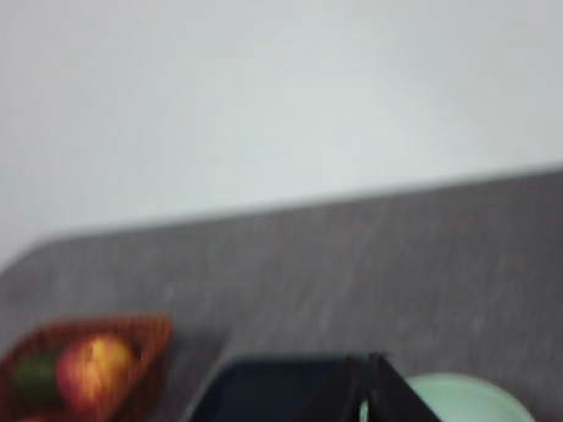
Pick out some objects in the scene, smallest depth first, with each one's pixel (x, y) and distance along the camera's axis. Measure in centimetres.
- red and yellow apple: [89, 372], 48.3 cm
- green vegetable: [33, 380], 52.7 cm

